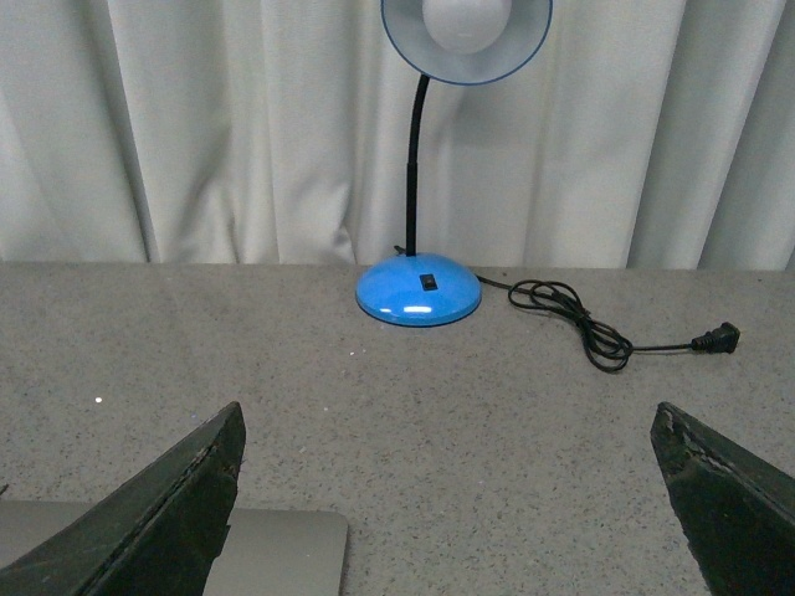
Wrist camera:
TCP advance needed to reach the lamp located at x=460, y=42: 31.9 centimetres
Up/down (gripper camera) from the tool axis to the lamp located at x=460, y=42: up
the lamp located at x=460, y=42 lateral side relative to the gripper: right
